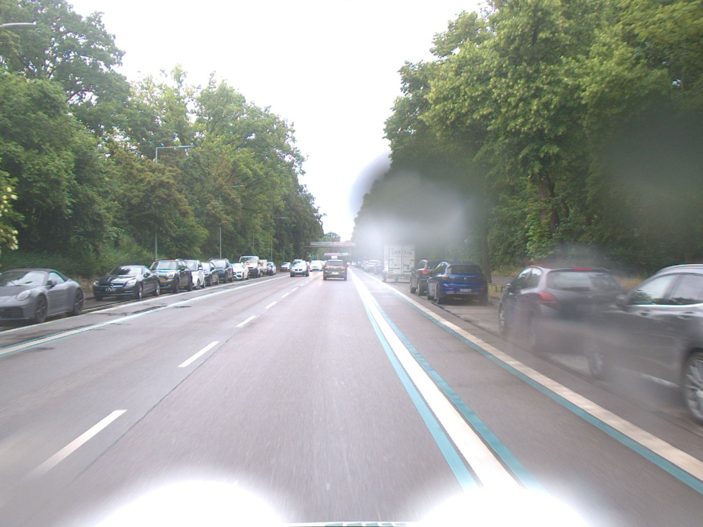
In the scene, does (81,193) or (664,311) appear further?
(81,193)

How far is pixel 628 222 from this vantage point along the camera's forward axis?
31238 millimetres

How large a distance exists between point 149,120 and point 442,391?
51290mm

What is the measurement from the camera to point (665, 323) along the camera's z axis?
7697 millimetres

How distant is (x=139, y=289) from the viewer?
2750 centimetres

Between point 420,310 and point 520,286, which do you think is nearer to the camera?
point 520,286

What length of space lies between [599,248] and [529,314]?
23.6 m

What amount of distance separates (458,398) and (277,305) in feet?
49.2

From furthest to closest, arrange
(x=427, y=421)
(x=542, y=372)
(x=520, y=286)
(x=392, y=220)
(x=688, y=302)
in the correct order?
(x=392, y=220)
(x=520, y=286)
(x=542, y=372)
(x=688, y=302)
(x=427, y=421)

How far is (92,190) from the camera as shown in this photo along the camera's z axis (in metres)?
29.3

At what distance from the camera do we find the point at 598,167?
30.3 meters

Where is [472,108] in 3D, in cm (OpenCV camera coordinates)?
(413, -504, 2416)

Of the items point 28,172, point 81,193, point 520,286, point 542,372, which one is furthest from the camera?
point 81,193

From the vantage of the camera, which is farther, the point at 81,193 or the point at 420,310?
the point at 81,193

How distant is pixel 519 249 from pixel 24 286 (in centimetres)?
3581

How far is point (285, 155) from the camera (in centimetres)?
7537

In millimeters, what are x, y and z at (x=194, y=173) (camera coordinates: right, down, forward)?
(-13894, -7640, 62661)

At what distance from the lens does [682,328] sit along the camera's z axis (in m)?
6.98

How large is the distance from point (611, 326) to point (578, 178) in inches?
1115

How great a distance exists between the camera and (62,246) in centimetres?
3213

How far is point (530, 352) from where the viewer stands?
38.5ft

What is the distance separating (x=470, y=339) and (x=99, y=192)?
854 inches

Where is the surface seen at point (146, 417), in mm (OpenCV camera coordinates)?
(-1912, 1376, 6611)
